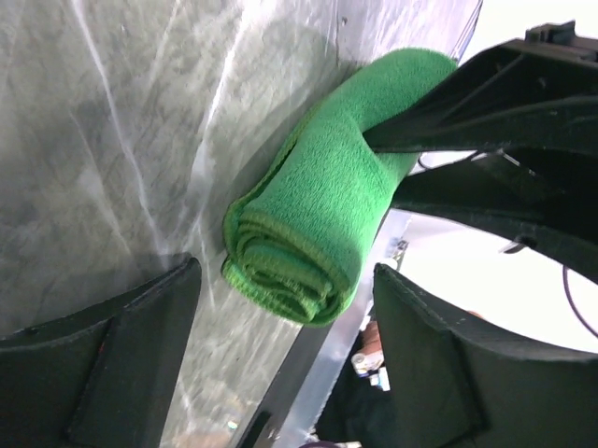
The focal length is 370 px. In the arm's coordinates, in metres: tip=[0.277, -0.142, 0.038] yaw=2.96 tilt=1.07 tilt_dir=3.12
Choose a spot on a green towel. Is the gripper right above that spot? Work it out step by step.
Green towel: pixel (300, 233)
Spot straight below the gripper: (282, 269)
Gap right in the image: about 0.007 m
Gap up in the image: about 0.015 m
Image right, in the arm's axes = (cos(yaw), sin(yaw)) = (cos(2.96), sin(2.96)) = (-0.984, 0.181)
Image up, in the arm's axes = (-sin(yaw), cos(yaw)) = (-0.181, -0.984)
Move = gap right * image right + gap up * image up = 0.007 * (-0.984, 0.181) + 0.015 * (-0.181, -0.984) = (-0.010, -0.013) m
Goal = tip + move = (0.277, -0.142) + (-0.010, -0.013) = (0.267, -0.155) m
Length of the move = sqrt((-0.010)^2 + (-0.013)^2) = 0.016 m
Lined up (within 0.02 m)? 0.016 < 0.02, so yes
